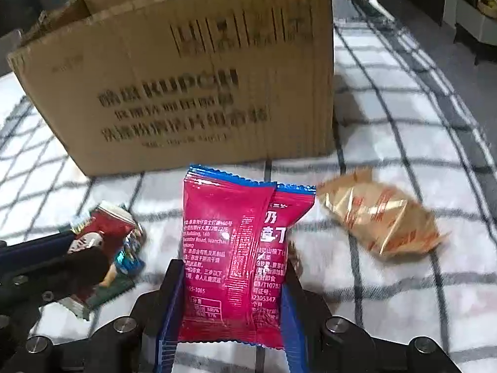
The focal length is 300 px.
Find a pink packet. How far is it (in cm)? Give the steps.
Pixel: (237, 221)
Edges: (221, 340), (251, 180)
Size in the image = √((251 − 221)² + (340 − 180)²) = 163 px
Physical size ≈ 6.6 cm
Distance = focal length × physical size / size in the image = 300 × 6.6 / 163 = 12.1 cm
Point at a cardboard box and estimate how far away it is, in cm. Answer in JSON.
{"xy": [204, 58], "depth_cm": 17.6}
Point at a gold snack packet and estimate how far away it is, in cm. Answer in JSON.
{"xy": [391, 223], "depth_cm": 15.4}
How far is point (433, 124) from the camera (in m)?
0.24
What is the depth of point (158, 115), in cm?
21.5
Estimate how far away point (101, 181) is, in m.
0.28
